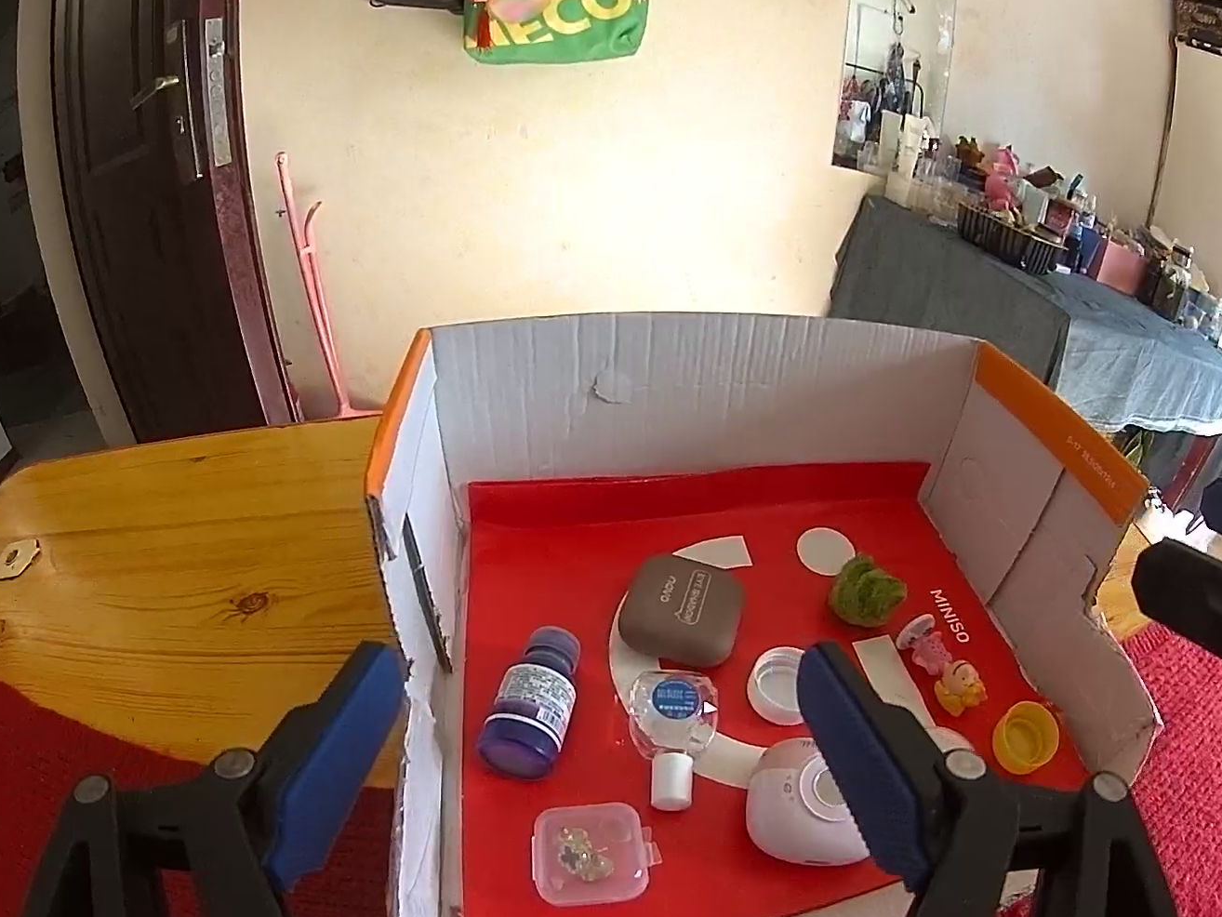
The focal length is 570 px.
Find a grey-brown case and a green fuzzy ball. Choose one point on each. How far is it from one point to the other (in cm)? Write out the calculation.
Grey-brown case: pixel (680, 608), depth ~ 23.1 cm
Green fuzzy ball: pixel (867, 589), depth ~ 23.4 cm
Gap in the image plane ~ 8.7 cm
Depth gap = 23.4 - 23.1 = 0.3 cm
Distance = sqrt(gap in the image plane**2 + depth gap**2) = sqrt(8.7**2 + 0.3**2) = 8.7 cm
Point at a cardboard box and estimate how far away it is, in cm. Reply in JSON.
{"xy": [691, 396], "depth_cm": 26.4}
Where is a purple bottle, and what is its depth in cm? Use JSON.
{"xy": [530, 716], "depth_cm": 18.0}
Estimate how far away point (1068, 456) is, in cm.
19.3
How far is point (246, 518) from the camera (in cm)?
30.0
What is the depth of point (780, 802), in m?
0.159
